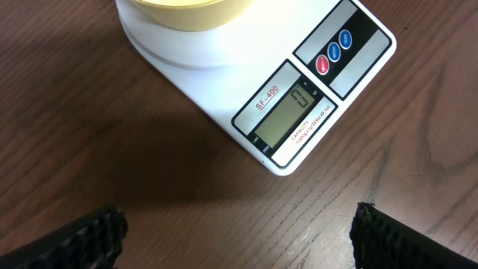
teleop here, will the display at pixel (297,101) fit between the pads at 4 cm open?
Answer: Yes.
